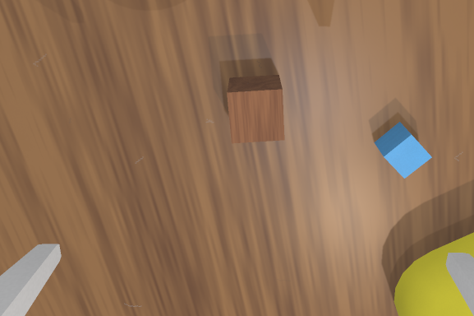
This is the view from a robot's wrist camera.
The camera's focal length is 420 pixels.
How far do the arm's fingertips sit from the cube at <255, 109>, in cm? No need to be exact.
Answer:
About 10 centimeters.
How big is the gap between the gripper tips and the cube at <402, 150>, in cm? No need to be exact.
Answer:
About 14 centimeters.
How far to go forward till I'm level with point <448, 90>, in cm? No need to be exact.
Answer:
I'd say 13 centimeters.
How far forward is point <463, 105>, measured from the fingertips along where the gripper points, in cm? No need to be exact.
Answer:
Still 13 centimeters.
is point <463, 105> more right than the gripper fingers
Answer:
Yes
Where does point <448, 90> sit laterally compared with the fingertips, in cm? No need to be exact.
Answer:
My estimate is 11 centimeters to the right.
